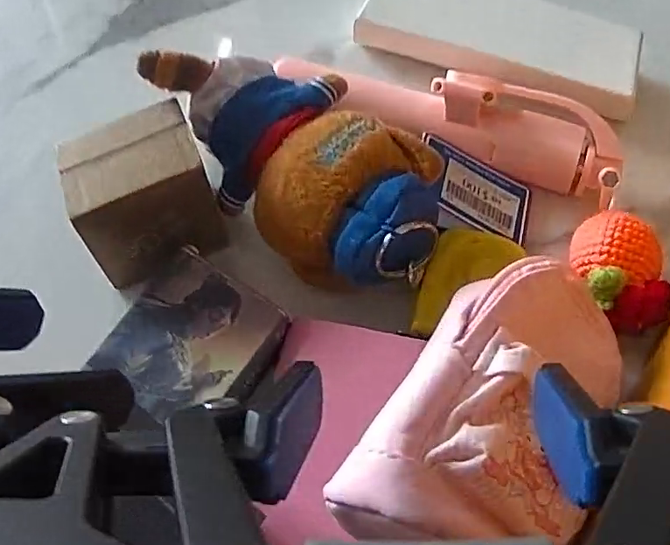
What is the direct line distance between the point at (x=301, y=259) and the point at (x=470, y=527) in inches? Format: JSON
Answer: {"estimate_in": 5.2}
How far back from the lens is the point at (x=301, y=259) in inches? Format: JSON
Answer: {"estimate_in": 10.6}
depth from camera for the point at (x=470, y=527)
In inches, please. Format: JSON
Answer: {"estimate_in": 6.9}
between the point at (x=321, y=355) and the point at (x=341, y=6) which is further from camera
Format: JSON
Answer: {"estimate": "point at (x=341, y=6)"}
Given the point at (x=294, y=60) and the point at (x=157, y=38), return the one farther from the camera. Format: JSON
Answer: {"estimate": "point at (x=157, y=38)"}
Please estimate how far the point at (x=157, y=38) lies from the point at (x=341, y=6). In inches, please. Format: JSON
Answer: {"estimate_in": 4.5}
i need the depth for the point at (x=406, y=413)
In inches, please. Format: JSON
Answer: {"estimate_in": 7.5}
